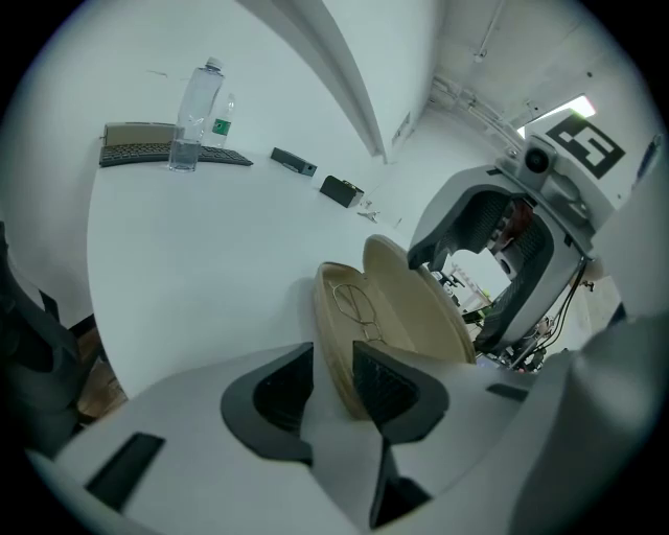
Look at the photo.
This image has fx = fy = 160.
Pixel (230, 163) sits 14.8 inches from the camera.
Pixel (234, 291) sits 4.8 inches from the camera.
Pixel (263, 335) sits 4.3 inches from the camera.
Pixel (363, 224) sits 21.5 inches from the camera.
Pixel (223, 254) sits 5.6 inches from the camera.
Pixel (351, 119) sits 43.3 inches from the camera.
